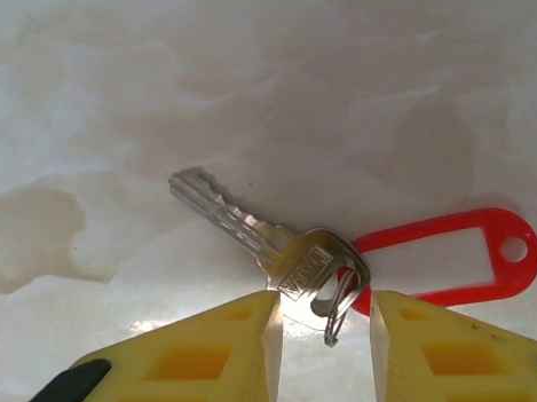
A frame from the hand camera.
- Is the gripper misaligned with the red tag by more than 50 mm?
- nope
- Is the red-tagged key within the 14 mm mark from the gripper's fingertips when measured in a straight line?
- nope
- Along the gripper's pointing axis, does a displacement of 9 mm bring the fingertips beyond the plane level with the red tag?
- nope
